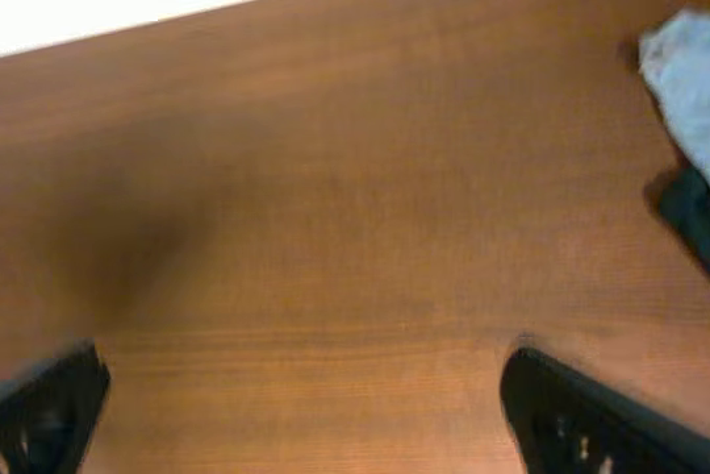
side offset from the gripper to the dark garment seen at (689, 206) - 300 mm right
end effector approach distance the dark garment - 238 mm
